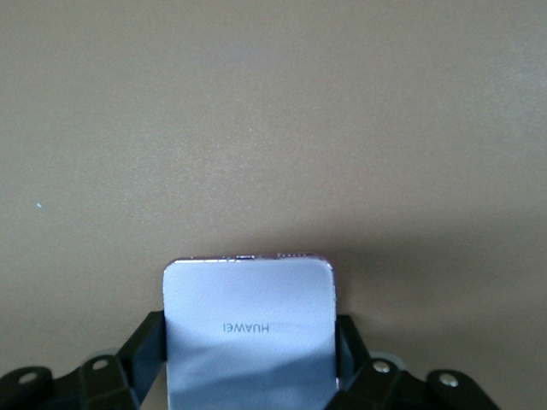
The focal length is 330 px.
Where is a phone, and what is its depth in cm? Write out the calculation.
Position in the image: (251, 319)
Edge pixels: (167, 333), (334, 331)
Size in pixels = √((334 − 167)² + (333 − 331)²) = 167 px
Real size ≈ 7.0 cm
Distance from the camera = focal length × real size ÷ size in pixels = 330 × 7.0 ÷ 167 = 13.8 cm
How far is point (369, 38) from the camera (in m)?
0.156
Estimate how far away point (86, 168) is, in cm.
16.4
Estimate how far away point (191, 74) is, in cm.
16.2
